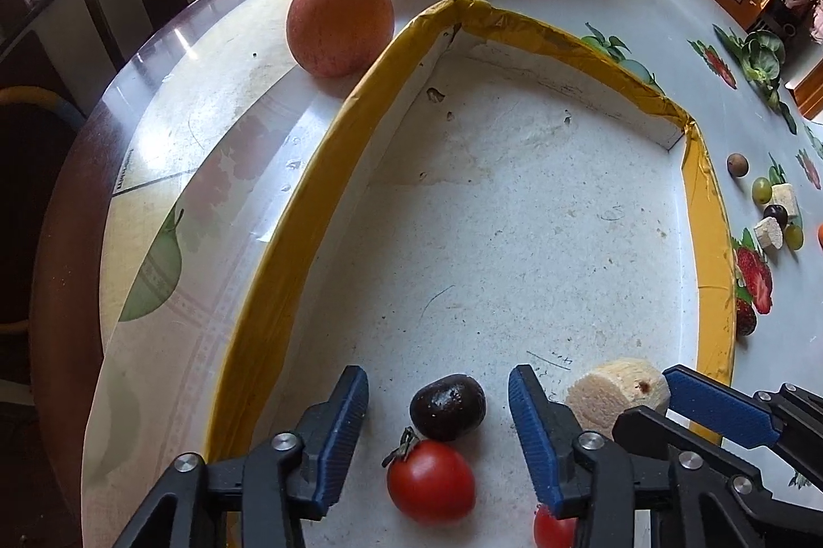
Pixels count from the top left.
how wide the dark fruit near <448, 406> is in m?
0.027 m

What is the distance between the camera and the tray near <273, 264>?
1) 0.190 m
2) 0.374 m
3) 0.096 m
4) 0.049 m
3

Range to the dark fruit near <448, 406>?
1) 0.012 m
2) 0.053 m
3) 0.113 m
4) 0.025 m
3

